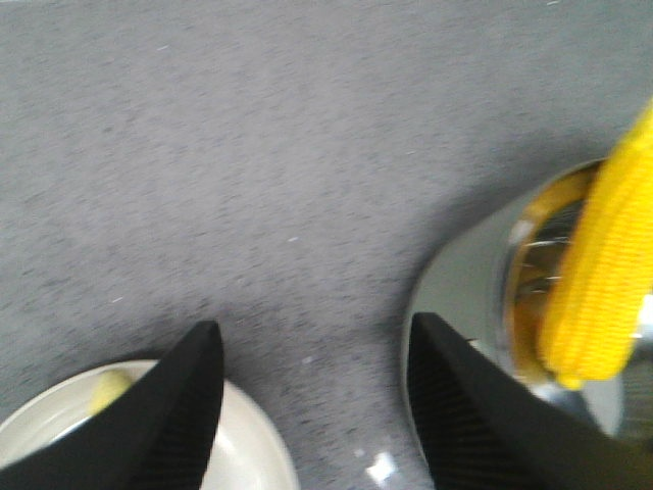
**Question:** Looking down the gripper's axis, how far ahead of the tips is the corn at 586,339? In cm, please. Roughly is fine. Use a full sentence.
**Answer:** Looking down the gripper's axis, the fingertips are behind the corn at 586,339 by 15 centimetres.

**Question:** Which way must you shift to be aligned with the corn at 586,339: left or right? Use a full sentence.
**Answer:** To reach the corn at 586,339, the hand has to go right.

